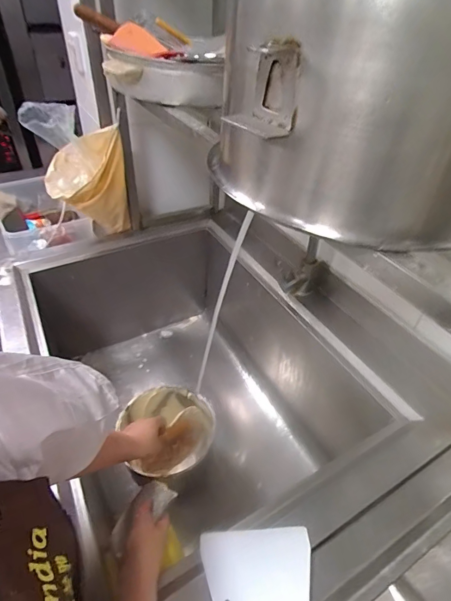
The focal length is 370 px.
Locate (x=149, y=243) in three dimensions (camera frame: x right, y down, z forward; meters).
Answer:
(-0.230, -0.172, 1.109)

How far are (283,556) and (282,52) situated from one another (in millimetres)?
592

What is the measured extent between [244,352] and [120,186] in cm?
64.3

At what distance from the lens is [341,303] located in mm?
910

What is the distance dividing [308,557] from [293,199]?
19.04 inches

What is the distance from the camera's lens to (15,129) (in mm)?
1718

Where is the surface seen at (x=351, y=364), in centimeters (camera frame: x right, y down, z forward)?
(27.6, 14.0, 80.1)

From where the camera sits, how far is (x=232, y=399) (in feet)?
3.985

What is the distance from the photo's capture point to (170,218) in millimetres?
1159

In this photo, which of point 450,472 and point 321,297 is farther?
point 321,297

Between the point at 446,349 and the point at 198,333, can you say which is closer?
the point at 446,349

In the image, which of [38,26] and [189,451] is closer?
[189,451]

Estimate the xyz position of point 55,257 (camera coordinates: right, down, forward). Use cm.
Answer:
(-46.5, -11.8, 100.1)

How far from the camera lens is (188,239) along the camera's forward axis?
1.153 m

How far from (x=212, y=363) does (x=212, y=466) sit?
413 millimetres

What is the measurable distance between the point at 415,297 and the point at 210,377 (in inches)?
40.48

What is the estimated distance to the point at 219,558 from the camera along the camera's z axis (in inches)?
19.66

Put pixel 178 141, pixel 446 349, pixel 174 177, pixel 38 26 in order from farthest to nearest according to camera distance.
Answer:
1. pixel 38 26
2. pixel 174 177
3. pixel 178 141
4. pixel 446 349

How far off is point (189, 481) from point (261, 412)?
13.36 inches

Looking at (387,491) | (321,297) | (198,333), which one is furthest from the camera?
(198,333)

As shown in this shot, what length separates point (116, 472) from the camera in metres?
0.938

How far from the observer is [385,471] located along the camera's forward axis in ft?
1.936

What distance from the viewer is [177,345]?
1293mm
